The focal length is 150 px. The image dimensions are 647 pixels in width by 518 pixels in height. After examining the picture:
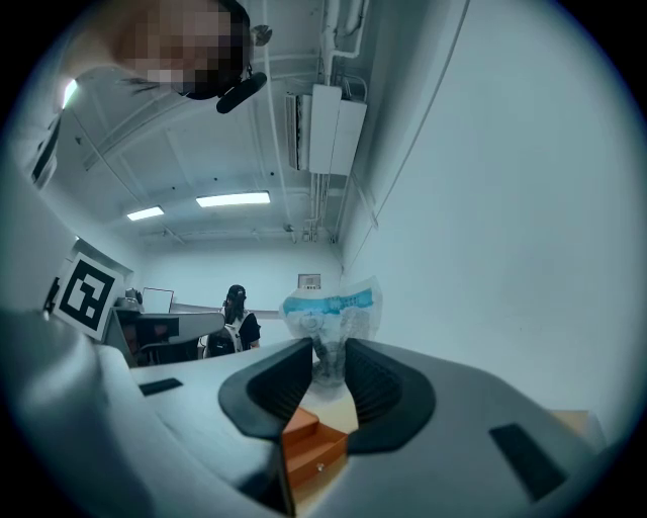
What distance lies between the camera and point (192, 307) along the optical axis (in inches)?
104.67

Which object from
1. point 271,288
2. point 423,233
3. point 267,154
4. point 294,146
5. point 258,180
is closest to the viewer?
point 423,233

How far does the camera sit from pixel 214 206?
268.7 centimetres

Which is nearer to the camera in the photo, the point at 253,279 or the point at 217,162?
the point at 217,162

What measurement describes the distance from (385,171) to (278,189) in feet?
6.129

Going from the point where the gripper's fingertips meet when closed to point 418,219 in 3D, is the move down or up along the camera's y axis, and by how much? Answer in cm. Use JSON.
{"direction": "up", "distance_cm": 32.5}

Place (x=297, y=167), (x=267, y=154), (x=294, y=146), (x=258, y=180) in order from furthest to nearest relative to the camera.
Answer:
1. (x=258, y=180)
2. (x=267, y=154)
3. (x=297, y=167)
4. (x=294, y=146)

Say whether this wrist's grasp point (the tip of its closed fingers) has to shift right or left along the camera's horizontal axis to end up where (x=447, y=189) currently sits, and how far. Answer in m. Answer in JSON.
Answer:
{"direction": "right", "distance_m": 0.620}

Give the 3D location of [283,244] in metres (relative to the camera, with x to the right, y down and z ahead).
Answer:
(-0.932, -0.406, 3.406)

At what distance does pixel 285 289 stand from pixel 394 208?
250.8 centimetres

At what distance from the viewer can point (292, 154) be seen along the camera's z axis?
158.8cm

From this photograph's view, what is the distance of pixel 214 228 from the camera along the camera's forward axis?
297.8cm

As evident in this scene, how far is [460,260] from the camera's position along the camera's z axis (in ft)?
1.820

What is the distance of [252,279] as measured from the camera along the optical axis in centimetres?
302.4

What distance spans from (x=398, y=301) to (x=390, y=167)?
3.826ft

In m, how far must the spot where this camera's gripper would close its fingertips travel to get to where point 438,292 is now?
0.844

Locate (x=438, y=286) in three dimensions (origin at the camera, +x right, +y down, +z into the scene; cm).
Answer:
(59.7, 12.9, 69.0)

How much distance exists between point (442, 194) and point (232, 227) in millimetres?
3564

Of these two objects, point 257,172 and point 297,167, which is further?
point 257,172

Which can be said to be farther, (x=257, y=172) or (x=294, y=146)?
(x=257, y=172)

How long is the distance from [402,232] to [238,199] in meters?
2.217

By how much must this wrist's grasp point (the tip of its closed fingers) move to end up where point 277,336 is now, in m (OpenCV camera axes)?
(-0.890, 1.367, 2.588)

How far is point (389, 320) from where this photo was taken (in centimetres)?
120.2

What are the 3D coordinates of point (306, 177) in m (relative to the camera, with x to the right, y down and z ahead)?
(-0.299, -1.437, 2.395)

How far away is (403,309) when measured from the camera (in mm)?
1005

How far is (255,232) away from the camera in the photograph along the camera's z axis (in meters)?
3.006

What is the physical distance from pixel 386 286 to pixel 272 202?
2.517 m
